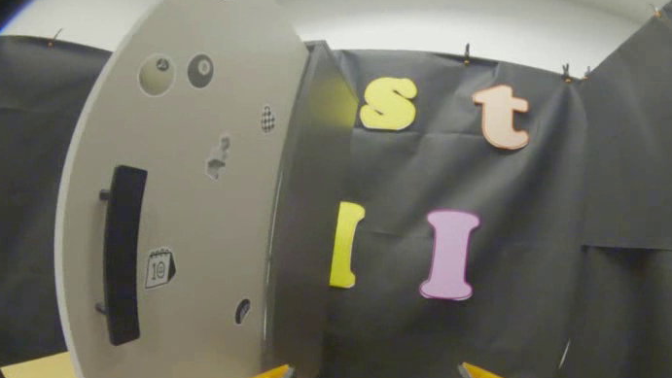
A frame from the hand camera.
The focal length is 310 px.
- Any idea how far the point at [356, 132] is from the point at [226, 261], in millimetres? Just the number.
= 811
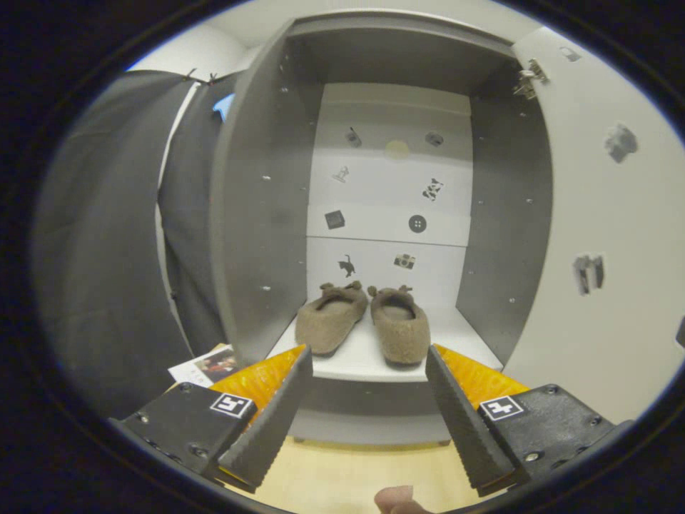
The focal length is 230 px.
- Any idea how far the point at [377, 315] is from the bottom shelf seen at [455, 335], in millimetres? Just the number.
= 171
